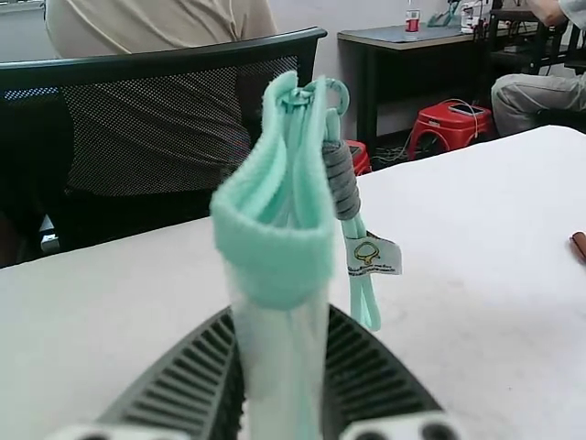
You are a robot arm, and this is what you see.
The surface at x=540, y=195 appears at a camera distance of 461 mm.
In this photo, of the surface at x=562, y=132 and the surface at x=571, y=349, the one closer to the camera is the surface at x=571, y=349.
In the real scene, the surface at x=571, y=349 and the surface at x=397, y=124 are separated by 2076 mm, point to point.
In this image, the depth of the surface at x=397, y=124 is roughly 2235 mm.
